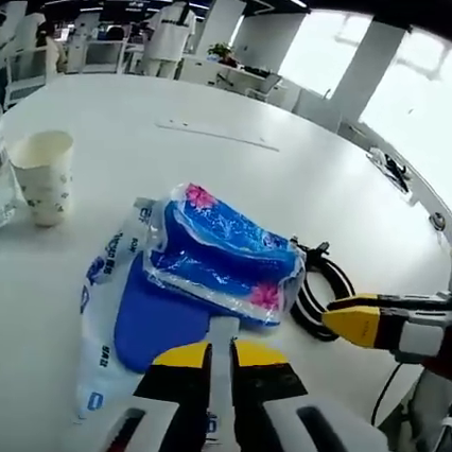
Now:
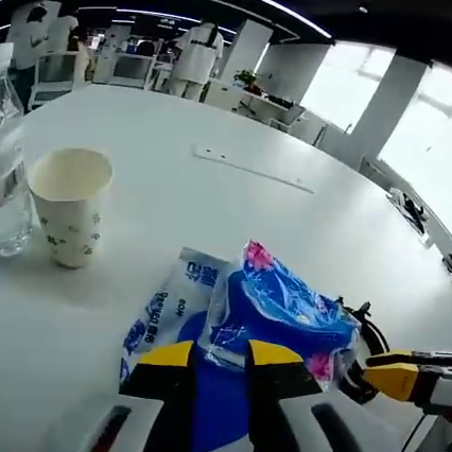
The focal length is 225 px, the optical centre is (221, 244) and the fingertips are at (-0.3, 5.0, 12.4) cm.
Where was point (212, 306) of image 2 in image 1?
[150, 234]
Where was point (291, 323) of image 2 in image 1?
[225, 248]
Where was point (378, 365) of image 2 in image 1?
[338, 309]
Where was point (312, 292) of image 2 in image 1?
[259, 229]
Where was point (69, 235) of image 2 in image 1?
[43, 195]
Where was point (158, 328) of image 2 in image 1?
[115, 262]
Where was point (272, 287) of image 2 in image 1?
[213, 222]
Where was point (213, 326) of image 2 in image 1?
[153, 250]
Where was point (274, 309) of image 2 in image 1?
[209, 236]
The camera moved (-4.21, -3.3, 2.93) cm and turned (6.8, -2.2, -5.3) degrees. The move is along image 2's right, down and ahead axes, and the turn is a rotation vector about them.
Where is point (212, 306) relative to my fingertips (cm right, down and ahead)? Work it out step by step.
Same point in image 1: (150, 234)
Lens distortion: small
With the camera's turn undone = (150, 234) rotated by (-6.8, 2.2, 5.3) degrees = (159, 255)
Disparity in x = 159 - 212 = -53 px
Pixels from centre = 159 - 221 = -62 px
Depth = (focal length * move right - pixels from centre * move ahead) / disparity = (225 * (-4.21) - (-62) * 2.93) / (-53) = (-947.25 - (-181.66)) / (-53) = -765.59 / (-53) = 14.4 cm
Right of the camera = (x - centre x) * depth / focal length = (212 - 221) * 14.4 / 225 = -0.6 cm
Down from the camera = (y - centre y) * depth / focal length = (306 - 244) * 14.4 / 225 = 4.0 cm
Offset = (right, down, depth) - fingertips = (-0.6, 4.0, 14.4) - (-0.3, 5.0, 12.4) = (-0.3, -1.0, 2.0) cm
Would closing now pinch that exact spot? no
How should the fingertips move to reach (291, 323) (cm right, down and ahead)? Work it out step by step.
Same point in image 1: (225, 248)
Lens distortion: too large to triangulate
Estimated depth ≈ 15.7 cm
Right of the camera ≈ 5.3 cm
Down from the camera ≈ 5.9 cm
Offset = (right, down, depth) - fingertips = (5.3, 5.9, 15.7) - (-0.3, 5.0, 12.4) = (5.6, 0.9, 3.3) cm
Would closing now pinch that exact spot? no
